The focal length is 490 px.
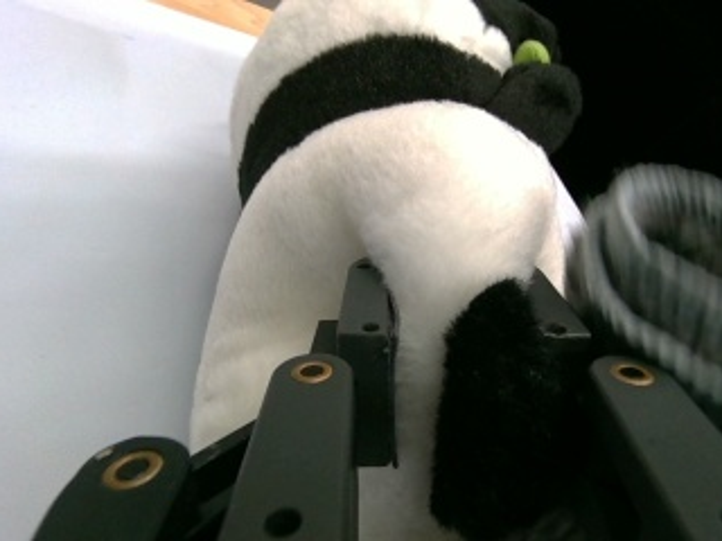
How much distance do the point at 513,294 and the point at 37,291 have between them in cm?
16.8

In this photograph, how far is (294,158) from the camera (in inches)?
4.71

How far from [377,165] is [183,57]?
0.765 ft

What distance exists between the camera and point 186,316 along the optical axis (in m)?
0.207

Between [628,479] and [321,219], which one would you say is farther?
[321,219]

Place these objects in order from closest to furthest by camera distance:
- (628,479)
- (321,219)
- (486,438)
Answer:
(628,479) → (486,438) → (321,219)

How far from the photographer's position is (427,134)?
0.321 ft

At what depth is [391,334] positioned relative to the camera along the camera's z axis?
8.8cm

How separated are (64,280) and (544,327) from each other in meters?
0.175

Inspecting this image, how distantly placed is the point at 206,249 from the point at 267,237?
0.116 metres

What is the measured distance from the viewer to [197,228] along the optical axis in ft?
0.757

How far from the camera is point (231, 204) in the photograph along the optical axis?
250 millimetres

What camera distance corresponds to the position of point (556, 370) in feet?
0.247

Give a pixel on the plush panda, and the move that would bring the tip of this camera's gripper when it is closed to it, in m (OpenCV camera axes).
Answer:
[395, 204], offset (-0.012, -0.021, -0.016)

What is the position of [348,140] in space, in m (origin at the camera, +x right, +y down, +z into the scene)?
(-0.003, -0.028, 0.107)

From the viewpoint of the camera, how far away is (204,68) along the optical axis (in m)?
0.289

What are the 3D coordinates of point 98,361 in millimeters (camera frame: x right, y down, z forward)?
(-92, 32, 179)
